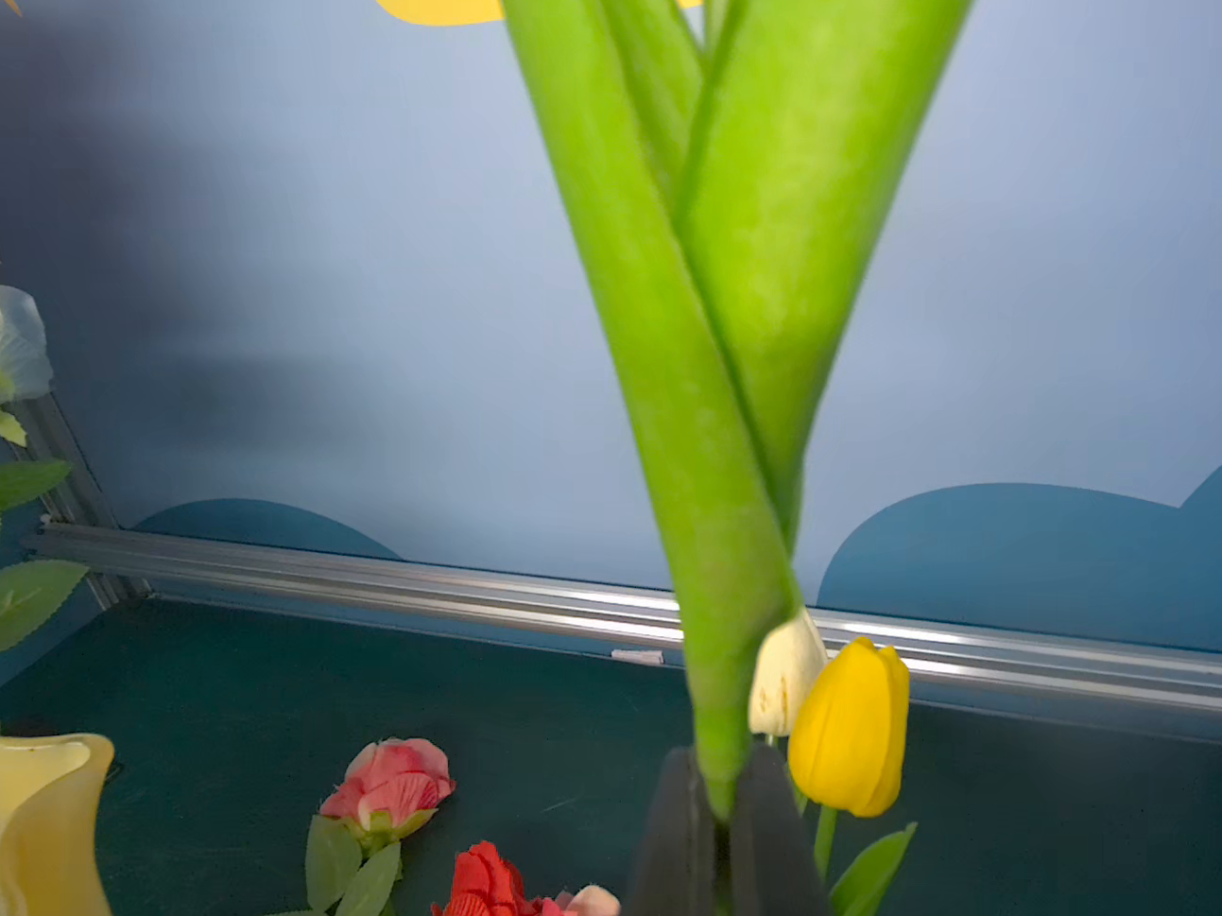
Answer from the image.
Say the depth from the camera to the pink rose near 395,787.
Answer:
0.450 meters
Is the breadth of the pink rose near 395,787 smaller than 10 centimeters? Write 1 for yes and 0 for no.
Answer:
1
